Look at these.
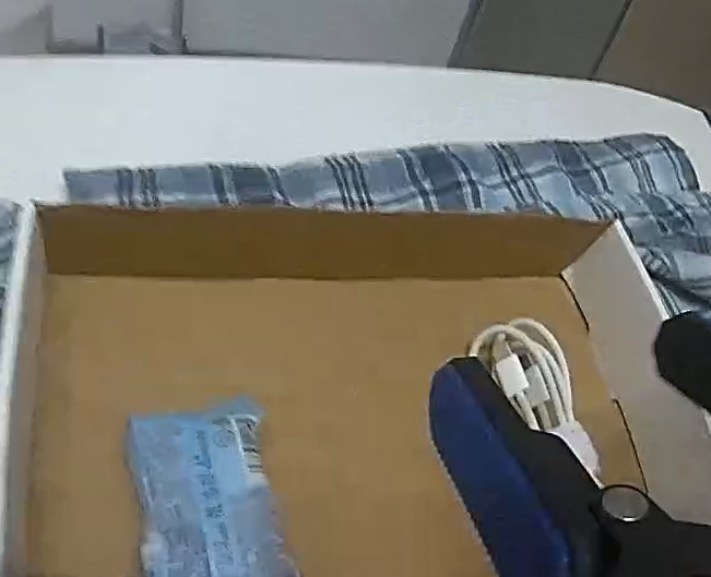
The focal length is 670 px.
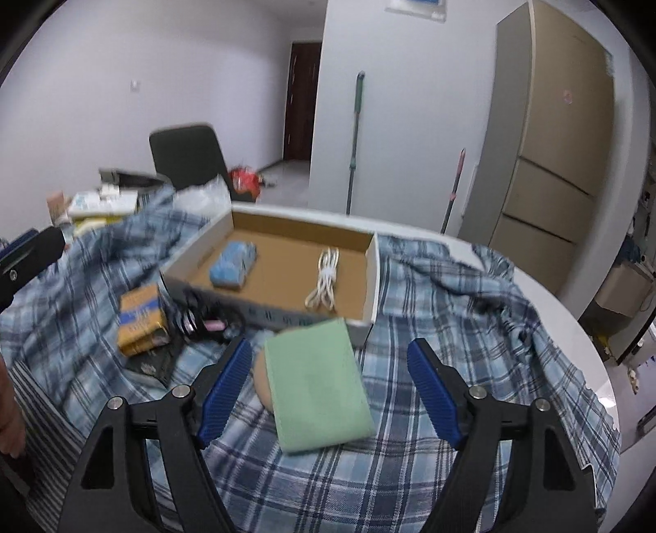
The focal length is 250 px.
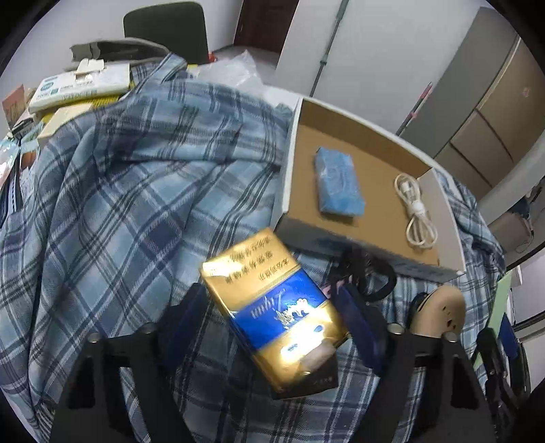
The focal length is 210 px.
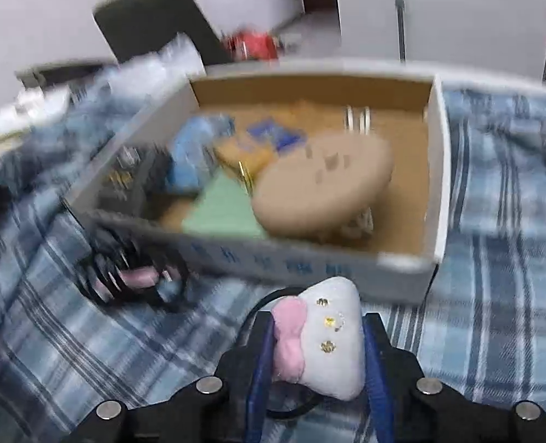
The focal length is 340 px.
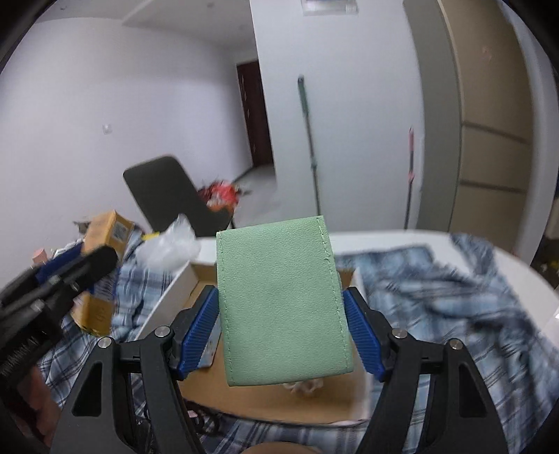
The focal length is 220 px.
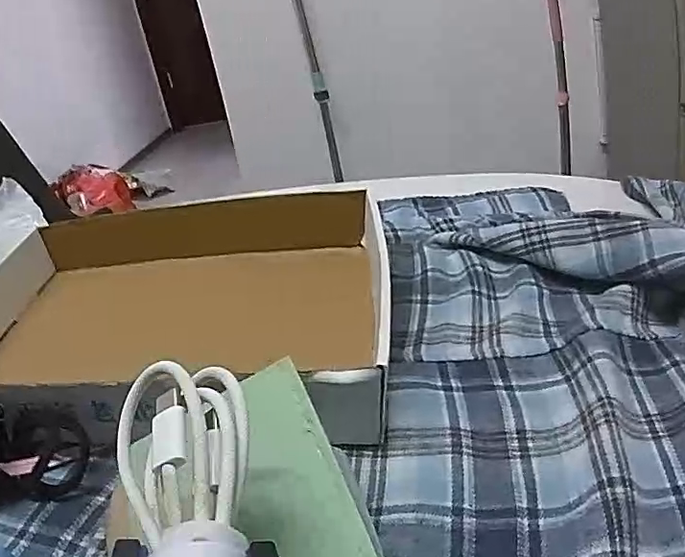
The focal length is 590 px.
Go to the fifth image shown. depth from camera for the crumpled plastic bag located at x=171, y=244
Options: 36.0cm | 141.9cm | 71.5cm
36.0cm
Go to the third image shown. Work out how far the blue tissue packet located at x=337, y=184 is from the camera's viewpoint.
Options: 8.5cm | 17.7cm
17.7cm
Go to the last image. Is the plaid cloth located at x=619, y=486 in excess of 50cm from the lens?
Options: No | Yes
No
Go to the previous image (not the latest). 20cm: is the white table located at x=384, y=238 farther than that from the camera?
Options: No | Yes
Yes
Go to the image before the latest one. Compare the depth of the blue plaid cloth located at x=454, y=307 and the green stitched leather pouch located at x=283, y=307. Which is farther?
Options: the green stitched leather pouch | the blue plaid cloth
the blue plaid cloth
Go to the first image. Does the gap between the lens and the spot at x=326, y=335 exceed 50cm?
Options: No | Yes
No
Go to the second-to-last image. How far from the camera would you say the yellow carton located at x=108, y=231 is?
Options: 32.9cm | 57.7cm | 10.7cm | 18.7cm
10.7cm
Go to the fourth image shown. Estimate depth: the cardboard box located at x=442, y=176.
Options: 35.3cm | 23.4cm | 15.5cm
15.5cm
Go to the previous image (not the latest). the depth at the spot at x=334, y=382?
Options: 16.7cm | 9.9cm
16.7cm
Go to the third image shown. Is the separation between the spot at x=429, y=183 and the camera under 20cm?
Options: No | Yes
No
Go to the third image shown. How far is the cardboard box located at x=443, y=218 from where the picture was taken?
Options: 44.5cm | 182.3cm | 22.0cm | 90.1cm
22.0cm
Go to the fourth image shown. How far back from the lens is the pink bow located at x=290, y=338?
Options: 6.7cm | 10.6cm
10.6cm
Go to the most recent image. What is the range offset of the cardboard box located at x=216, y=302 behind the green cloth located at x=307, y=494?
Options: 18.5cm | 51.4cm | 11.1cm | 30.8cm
18.5cm
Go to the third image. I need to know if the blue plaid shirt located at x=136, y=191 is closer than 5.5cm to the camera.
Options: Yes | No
No
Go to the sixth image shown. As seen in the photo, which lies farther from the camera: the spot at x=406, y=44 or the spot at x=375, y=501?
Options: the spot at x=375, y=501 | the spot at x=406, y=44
the spot at x=406, y=44
